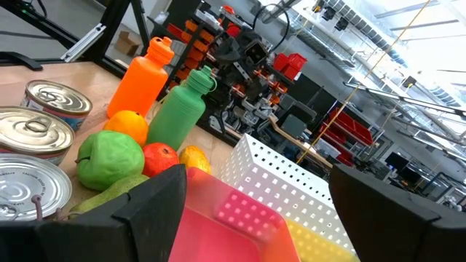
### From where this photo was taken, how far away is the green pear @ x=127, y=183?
0.261m.

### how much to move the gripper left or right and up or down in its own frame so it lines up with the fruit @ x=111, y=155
0.163m to the left, then 0.073m down.

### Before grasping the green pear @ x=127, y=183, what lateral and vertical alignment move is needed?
0.130m to the left, then 0.089m down.

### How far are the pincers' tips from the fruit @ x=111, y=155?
0.243m.

